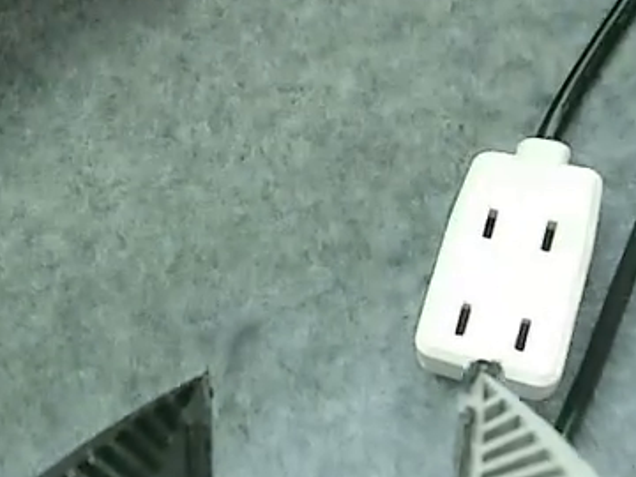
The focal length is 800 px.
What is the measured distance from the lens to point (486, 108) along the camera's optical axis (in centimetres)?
20.4

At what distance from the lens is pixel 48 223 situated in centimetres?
22.7

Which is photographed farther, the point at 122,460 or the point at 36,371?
the point at 36,371

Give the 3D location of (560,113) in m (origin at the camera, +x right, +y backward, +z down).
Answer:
(0.057, -0.196, -0.029)

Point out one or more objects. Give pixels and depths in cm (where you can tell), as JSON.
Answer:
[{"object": "thin black cable", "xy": [603, 324]}, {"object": "outlet block", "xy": [509, 269], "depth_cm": 17.0}]

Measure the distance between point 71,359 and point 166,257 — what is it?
39 millimetres

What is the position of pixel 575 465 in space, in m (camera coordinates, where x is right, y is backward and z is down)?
(0.033, -0.104, 0.029)

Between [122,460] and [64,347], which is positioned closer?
[122,460]

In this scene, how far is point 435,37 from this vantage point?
0.699 feet

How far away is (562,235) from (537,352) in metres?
0.03

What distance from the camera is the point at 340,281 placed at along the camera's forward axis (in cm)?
20.0

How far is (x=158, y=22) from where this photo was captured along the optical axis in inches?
9.35

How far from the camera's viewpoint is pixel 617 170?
0.628 feet

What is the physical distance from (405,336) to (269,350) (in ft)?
0.11

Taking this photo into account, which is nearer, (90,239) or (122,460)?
(122,460)

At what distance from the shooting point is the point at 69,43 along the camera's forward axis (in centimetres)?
24.4

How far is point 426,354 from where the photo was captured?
169 mm

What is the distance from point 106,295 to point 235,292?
3.8 centimetres
